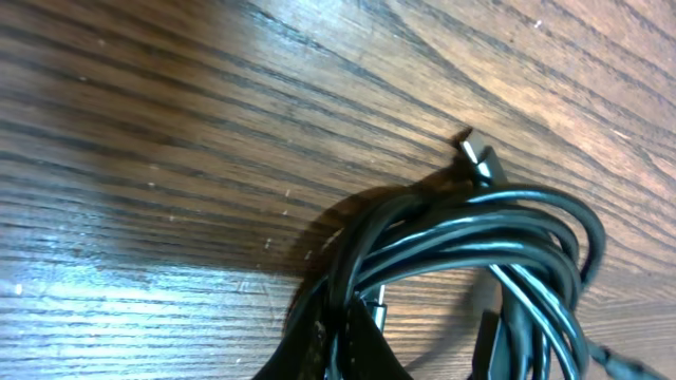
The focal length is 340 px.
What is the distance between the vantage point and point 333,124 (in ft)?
0.270

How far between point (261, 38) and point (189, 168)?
31 mm

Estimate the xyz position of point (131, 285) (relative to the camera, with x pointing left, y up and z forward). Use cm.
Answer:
(5.0, -2.3, 8.2)

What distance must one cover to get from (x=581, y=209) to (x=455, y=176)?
5.0 cm

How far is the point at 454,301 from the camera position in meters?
0.136

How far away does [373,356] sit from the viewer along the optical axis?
61 mm

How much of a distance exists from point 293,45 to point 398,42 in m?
0.025

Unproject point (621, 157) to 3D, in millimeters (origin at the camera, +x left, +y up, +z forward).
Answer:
(-110, 13, 133)

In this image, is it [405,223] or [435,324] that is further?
[435,324]

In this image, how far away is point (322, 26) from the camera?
7.1 centimetres

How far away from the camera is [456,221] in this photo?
0.095 m

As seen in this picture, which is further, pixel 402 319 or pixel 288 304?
pixel 402 319

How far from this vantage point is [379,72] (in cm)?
8.1

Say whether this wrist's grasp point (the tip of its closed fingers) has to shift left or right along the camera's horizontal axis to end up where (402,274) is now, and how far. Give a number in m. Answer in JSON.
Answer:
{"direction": "right", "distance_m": 0.019}

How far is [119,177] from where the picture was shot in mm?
70

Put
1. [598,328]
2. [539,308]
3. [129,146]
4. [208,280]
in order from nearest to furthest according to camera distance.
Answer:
[129,146], [208,280], [539,308], [598,328]

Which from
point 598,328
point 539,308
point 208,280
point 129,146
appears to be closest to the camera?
point 129,146

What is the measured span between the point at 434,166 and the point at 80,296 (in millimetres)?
96

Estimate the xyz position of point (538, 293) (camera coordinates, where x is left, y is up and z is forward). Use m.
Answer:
(-0.068, -0.036, 0.117)

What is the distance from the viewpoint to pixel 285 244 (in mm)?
93

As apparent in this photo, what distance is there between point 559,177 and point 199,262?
0.406ft

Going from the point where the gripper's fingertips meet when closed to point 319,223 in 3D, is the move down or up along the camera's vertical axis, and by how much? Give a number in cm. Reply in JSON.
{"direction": "up", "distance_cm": 2.5}

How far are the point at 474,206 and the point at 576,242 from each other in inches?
1.99

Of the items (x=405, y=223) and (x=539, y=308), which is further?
(x=539, y=308)

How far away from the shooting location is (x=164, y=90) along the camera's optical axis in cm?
6.6

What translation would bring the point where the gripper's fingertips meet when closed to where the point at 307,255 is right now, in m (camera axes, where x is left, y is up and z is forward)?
(0.008, 0.015, 0.003)

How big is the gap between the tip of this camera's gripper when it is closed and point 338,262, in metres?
0.016
